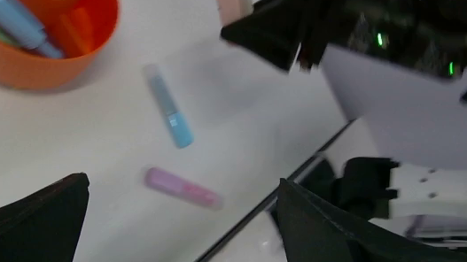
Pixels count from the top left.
Q1. How far is the round orange organiser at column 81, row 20 from where the fingertips are? No need to be exact. Say it as you would aloud.
A1. Thirty-two centimetres.

Q2. Is the blue marker at column 177, row 124 on the gripper's right or left side?
A2. Left.

Q3. How far is the blue marker at column 177, row 124 from me, looking through this camera? No need to be exact. Say it as you would aloud.
A3. Forty-five centimetres.

